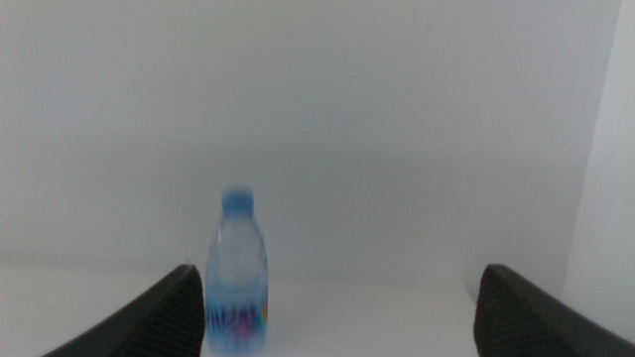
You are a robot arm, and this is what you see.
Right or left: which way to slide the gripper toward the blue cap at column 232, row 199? left
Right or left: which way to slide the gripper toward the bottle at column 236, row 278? left
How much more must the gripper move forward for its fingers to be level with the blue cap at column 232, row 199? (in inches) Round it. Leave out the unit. 12
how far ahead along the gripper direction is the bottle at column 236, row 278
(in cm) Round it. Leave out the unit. 29
